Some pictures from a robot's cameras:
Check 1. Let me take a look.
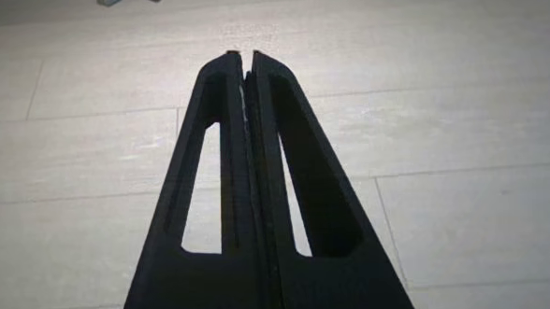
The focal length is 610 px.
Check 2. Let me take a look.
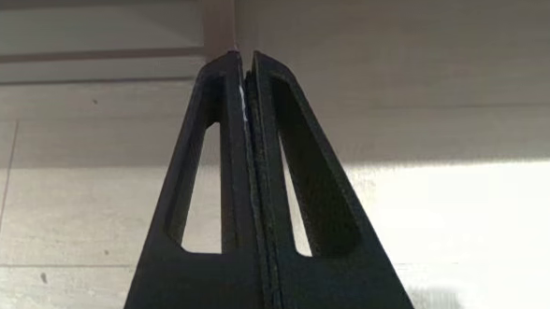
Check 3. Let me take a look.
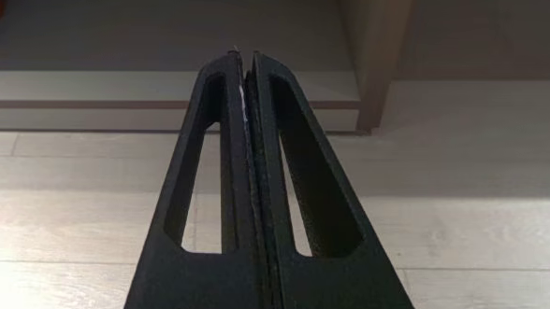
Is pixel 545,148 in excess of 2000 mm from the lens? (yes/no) No.
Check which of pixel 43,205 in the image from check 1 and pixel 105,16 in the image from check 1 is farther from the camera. When pixel 43,205 in the image from check 1 and pixel 105,16 in the image from check 1 are compared by camera distance, the farther is pixel 105,16 in the image from check 1.
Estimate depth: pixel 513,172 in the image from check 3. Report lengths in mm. Seen from the camera, pixel 513,172 in the image from check 3 lies at a depth of 1005 mm.
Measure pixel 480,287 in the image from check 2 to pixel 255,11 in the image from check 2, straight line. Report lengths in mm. Between pixel 480,287 in the image from check 2 and pixel 255,11 in the image from check 2, the distance is 448 mm.
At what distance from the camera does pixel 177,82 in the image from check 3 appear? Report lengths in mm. Judging by eye, pixel 177,82 in the image from check 3 is 982 mm from the camera.
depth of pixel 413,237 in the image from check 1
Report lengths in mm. The camera sees pixel 413,237 in the image from check 1 at a depth of 905 mm.
